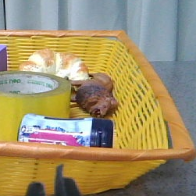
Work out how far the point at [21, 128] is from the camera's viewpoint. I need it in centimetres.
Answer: 31.4 centimeters
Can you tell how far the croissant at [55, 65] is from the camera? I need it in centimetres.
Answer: 51.2 centimeters
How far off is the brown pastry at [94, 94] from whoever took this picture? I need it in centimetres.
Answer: 45.9 centimeters
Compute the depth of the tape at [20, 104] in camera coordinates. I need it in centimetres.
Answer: 37.1 centimeters
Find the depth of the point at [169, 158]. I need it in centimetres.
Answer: 26.3 centimeters
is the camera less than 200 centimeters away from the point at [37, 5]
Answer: yes
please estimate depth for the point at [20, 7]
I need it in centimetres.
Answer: 73.0 centimeters
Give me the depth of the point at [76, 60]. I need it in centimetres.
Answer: 52.1 centimeters
